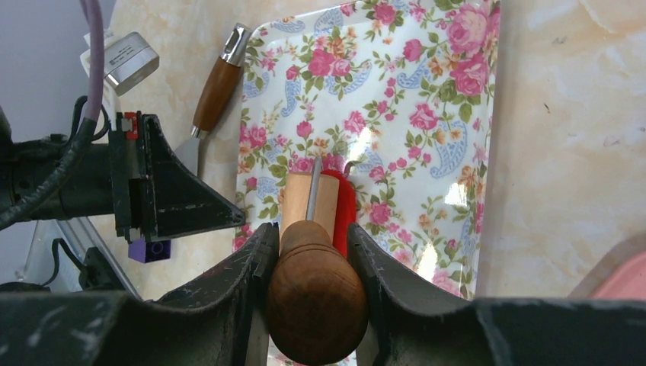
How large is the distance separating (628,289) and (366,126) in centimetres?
18.2

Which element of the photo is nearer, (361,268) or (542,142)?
(361,268)

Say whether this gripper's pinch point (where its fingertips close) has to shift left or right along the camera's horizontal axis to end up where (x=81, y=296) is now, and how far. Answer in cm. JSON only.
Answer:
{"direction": "left", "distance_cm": 2.2}

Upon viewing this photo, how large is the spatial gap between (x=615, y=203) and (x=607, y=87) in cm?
6.4

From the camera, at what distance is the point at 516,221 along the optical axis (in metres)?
0.201

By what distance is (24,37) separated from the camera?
1.557ft

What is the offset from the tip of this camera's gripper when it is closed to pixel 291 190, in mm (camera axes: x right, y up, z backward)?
(-19, 17, -89)

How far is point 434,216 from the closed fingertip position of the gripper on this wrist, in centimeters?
11.2

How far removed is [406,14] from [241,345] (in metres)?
0.245

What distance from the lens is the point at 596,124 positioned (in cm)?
18.1

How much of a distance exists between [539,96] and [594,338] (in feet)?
0.672

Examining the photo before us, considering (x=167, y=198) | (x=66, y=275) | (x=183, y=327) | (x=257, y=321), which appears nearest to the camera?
(x=183, y=327)

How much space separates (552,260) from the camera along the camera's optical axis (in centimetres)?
19.2

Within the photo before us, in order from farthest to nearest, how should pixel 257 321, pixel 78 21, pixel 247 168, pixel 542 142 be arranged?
pixel 78 21 > pixel 247 168 > pixel 542 142 > pixel 257 321

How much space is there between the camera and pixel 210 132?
0.360 metres

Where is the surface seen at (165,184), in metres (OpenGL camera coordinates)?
(-0.125, 0.000, -0.261)

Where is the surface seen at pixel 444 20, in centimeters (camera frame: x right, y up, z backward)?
(8.4, 11.4, -22.5)

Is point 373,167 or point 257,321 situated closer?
point 257,321

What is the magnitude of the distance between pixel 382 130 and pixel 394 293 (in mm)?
189

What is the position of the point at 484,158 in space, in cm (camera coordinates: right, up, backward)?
(10.0, 1.7, -20.4)

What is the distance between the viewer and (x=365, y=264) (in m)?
0.099

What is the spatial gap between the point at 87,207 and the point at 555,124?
1.042 feet

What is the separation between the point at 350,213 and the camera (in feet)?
0.834

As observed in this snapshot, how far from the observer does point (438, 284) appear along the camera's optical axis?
0.225 metres

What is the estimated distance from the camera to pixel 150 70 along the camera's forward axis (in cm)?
26.2

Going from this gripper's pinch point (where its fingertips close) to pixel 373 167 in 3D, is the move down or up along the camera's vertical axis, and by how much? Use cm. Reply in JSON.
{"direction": "up", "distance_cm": 3.4}

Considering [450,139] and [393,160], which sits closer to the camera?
[450,139]
